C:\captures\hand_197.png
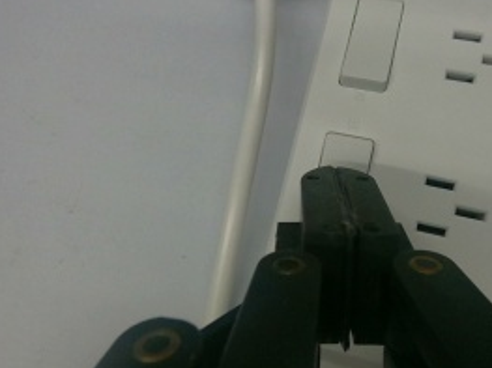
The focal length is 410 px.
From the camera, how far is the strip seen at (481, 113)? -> About 10.4 centimeters from the camera.
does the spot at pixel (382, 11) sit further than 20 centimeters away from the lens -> no
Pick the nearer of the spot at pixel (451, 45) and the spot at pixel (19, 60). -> The spot at pixel (451, 45) is in front.
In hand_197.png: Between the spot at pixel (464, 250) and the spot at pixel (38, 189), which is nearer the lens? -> It looks like the spot at pixel (464, 250) is nearer.
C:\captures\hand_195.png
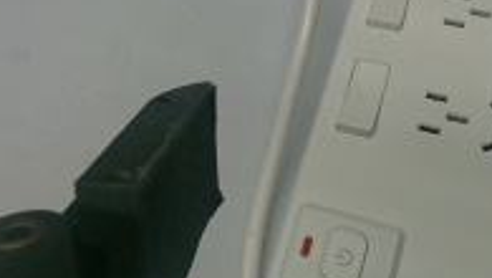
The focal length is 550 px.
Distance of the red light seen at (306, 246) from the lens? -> 19.3 centimeters or so.
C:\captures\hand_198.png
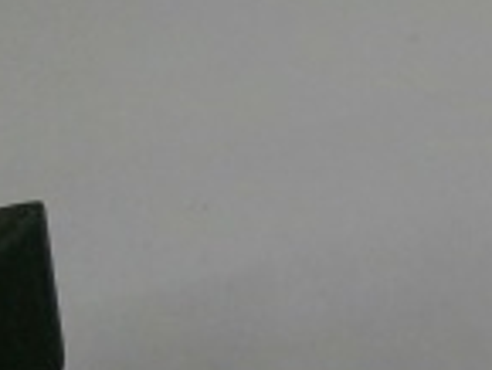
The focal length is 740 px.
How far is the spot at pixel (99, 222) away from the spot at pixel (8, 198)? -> Around 2.3 centimeters.
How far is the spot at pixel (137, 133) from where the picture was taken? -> The depth is 19.8 centimeters.
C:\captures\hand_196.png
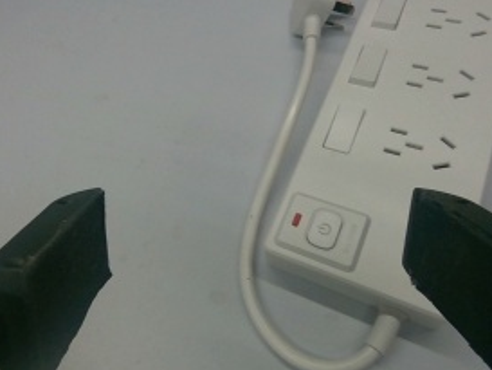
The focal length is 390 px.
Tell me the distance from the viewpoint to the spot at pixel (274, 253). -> 18.8 centimeters.
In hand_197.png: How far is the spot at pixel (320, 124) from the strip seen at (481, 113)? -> Close to 4.5 centimeters.
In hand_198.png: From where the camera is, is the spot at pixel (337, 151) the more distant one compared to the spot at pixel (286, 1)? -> no
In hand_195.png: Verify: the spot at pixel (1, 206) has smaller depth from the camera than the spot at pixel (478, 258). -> no
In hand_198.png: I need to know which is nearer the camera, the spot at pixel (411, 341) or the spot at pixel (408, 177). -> The spot at pixel (411, 341) is closer.
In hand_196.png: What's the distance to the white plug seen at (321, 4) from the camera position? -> Depth: 24.6 centimeters.
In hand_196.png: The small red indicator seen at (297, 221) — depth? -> The camera is 19.0 centimeters from the small red indicator seen at (297, 221).
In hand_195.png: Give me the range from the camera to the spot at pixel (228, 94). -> 24.6 centimeters or so.
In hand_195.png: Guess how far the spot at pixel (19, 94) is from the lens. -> Depth: 27.4 centimeters.
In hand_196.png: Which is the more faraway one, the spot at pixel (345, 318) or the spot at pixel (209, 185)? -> The spot at pixel (209, 185) is more distant.
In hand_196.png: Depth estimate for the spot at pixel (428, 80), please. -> About 21.7 centimeters.
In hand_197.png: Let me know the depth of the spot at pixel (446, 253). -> Looks like 10.2 centimeters.
